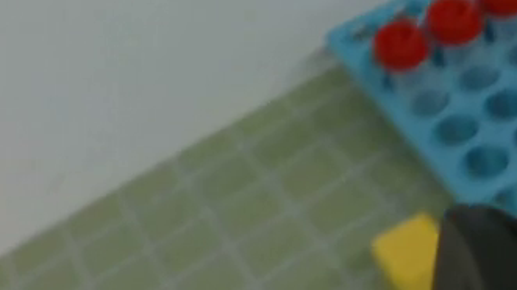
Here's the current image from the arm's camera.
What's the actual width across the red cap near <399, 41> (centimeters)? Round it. Approximately 3 cm
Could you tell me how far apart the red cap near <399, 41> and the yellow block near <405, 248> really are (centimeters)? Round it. Approximately 14 cm
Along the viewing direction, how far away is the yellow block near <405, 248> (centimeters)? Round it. Approximately 55 cm
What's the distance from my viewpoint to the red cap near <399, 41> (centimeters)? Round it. Approximately 62 cm
